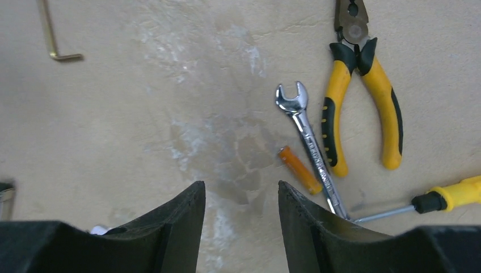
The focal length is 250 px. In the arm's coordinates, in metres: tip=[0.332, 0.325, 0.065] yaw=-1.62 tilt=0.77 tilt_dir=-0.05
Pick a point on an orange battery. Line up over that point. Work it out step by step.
Orange battery: at (291, 160)
Going straight down, the gripper lands at: (242, 171)
Error right in the image: about 0.037 m
Error up in the image: about 0.010 m
Image right, in the arm's axes = (cos(yaw), sin(yaw)) = (cos(-1.62), sin(-1.62)) = (-0.049, -0.999)
Image up, in the arm's axes = (-sin(yaw), cos(yaw)) = (0.999, -0.049)
Move = error right * image right + error up * image up = 0.037 * (-0.049, -0.999) + 0.010 * (0.999, -0.049) = (0.008, -0.037) m
Goal = tip + move = (0.332, 0.325) + (0.008, -0.037) = (0.340, 0.288) m
Length of the move = sqrt(0.008^2 + (-0.037)^2) = 0.038 m
Lined up before the move (within 0.02 m)? 0.038 >= 0.02, so no
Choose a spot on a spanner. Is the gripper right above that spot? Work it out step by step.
Spanner: at (292, 105)
Going straight down, the gripper lands at: (242, 171)
Error right in the image: about 0.039 m
Error up in the image: about 0.050 m
Image right, in the arm's axes = (cos(yaw), sin(yaw)) = (cos(-1.62), sin(-1.62)) = (-0.049, -0.999)
Image up, in the arm's axes = (-sin(yaw), cos(yaw)) = (0.999, -0.049)
Move = error right * image right + error up * image up = 0.039 * (-0.049, -0.999) + 0.050 * (0.999, -0.049) = (0.048, -0.041) m
Goal = tip + move = (0.332, 0.325) + (0.048, -0.041) = (0.380, 0.284) m
Length of the move = sqrt(0.048^2 + (-0.041)^2) = 0.063 m
Lined up (within 0.02 m)? 0.063 >= 0.02, so no
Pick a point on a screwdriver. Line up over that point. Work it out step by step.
Screwdriver: at (443, 198)
Going straight down, the gripper lands at: (242, 171)
Error right in the image: about 0.150 m
Error up in the image: about -0.019 m
Image right, in the arm's axes = (cos(yaw), sin(yaw)) = (cos(-1.62), sin(-1.62)) = (-0.049, -0.999)
Image up, in the arm's axes = (-sin(yaw), cos(yaw)) = (0.999, -0.049)
Move = error right * image right + error up * image up = 0.150 * (-0.049, -0.999) + (-0.019) * (0.999, -0.049) = (-0.026, -0.149) m
Goal = tip + move = (0.332, 0.325) + (-0.026, -0.149) = (0.306, 0.176) m
Length of the move = sqrt((-0.026)^2 + (-0.149)^2) = 0.151 m
Lined up before the move (within 0.02 m)? 0.151 >= 0.02, so no
